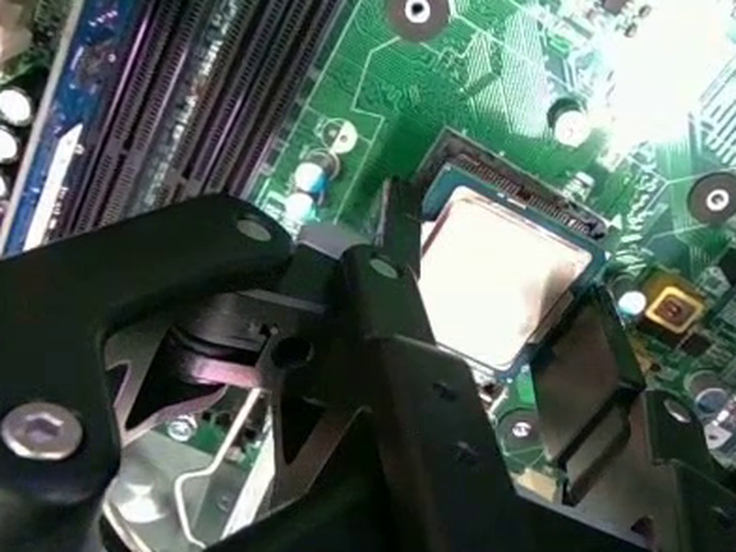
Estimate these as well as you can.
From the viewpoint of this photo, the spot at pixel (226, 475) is 0.21 m away.
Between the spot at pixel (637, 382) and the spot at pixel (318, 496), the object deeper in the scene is the spot at pixel (637, 382).
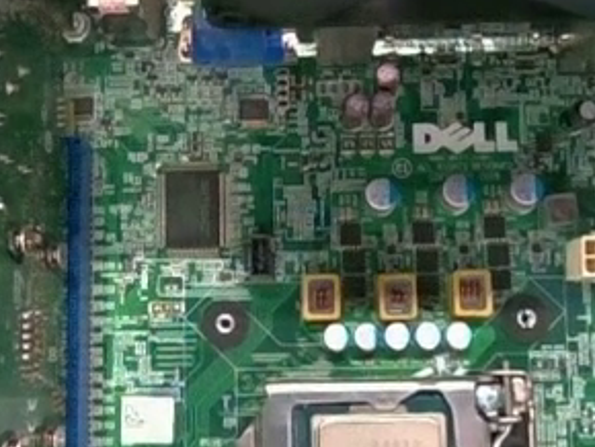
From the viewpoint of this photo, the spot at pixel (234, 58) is 0.21 m away.
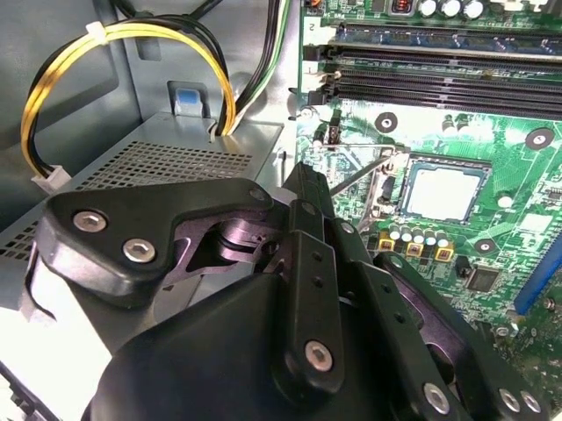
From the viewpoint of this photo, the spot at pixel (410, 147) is 0.19 m away.
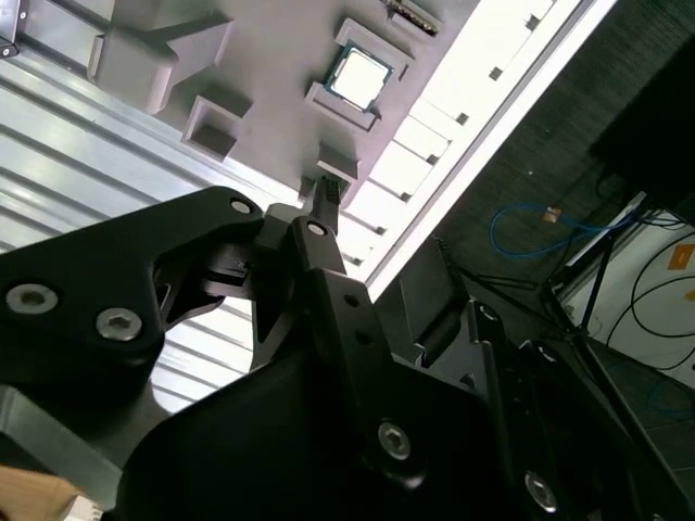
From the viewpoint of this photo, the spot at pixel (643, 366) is 1.53 m away.
